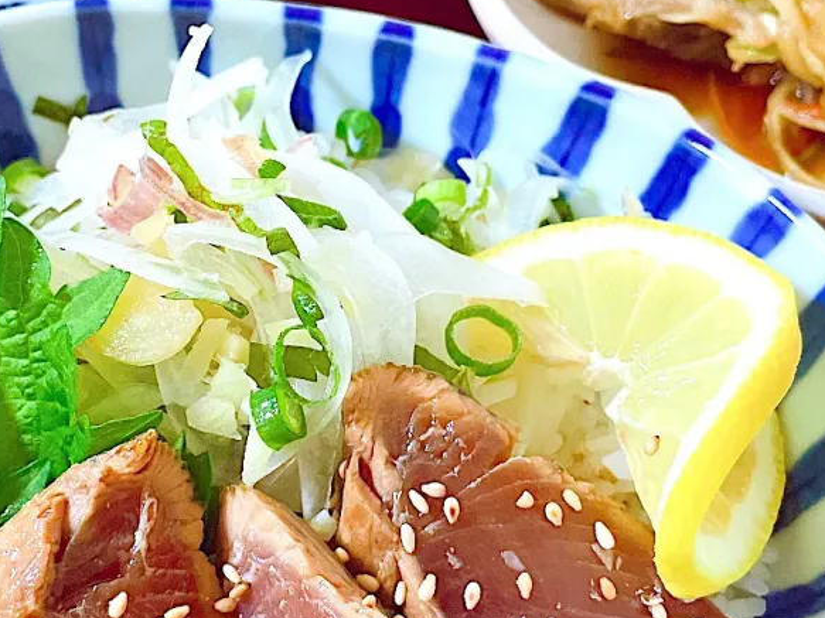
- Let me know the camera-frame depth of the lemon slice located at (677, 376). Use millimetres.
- about 246 millimetres
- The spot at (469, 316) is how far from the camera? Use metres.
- about 0.252 metres
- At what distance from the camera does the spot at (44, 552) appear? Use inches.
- about 8.5 inches
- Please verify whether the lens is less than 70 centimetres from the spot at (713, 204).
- yes
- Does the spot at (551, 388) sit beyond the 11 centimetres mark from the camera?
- yes
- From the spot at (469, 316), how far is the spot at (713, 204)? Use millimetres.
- about 39 millimetres
